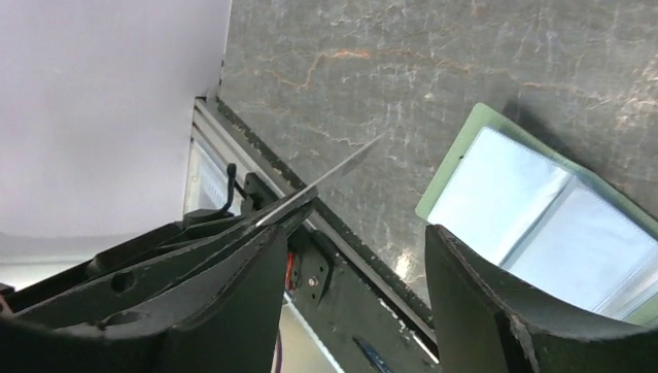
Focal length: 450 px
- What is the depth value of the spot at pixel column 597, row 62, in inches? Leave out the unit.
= 9.7
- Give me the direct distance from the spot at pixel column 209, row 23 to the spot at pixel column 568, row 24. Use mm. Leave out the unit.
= 540
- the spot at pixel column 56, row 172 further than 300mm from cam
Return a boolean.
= True
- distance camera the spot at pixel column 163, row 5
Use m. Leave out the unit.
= 0.619
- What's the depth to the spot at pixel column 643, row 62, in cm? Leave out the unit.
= 22.7
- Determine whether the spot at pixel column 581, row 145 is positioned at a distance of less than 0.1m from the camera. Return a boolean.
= False
